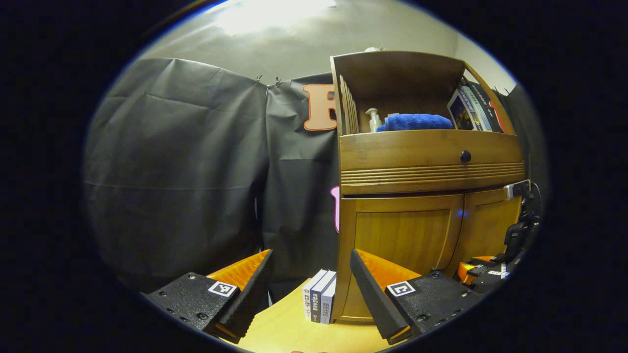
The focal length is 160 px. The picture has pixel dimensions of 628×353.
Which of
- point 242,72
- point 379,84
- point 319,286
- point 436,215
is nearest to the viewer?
point 436,215

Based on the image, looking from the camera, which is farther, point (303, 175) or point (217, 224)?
point (303, 175)

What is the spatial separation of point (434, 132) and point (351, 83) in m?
0.519

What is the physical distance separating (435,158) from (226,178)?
2.057 feet

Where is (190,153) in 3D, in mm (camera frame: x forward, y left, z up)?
(415, 428, 95)

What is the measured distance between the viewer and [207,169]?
0.463 meters

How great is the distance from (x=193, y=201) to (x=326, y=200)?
21.10 inches

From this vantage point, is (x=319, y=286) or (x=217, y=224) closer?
(x=319, y=286)

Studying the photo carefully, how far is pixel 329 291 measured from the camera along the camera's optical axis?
1.139ft

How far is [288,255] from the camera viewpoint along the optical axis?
0.645 metres

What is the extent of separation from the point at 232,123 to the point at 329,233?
27.76 inches

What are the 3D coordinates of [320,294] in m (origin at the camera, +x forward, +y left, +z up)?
(0.328, -0.019, -0.378)

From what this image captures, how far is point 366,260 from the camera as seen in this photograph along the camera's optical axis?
11.9 centimetres

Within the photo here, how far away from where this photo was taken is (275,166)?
27.63 inches

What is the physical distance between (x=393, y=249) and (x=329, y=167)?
1.674ft

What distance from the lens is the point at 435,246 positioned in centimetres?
23.2

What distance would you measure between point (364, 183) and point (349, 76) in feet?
1.843

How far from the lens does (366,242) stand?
0.295m

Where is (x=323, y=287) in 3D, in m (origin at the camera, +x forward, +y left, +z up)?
(0.362, -0.027, -0.371)

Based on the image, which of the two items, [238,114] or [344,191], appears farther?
[238,114]

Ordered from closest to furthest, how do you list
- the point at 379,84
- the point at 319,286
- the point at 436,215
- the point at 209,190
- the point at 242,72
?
the point at 436,215, the point at 319,286, the point at 209,190, the point at 379,84, the point at 242,72

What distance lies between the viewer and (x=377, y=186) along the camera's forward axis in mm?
290

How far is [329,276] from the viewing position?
0.432 meters
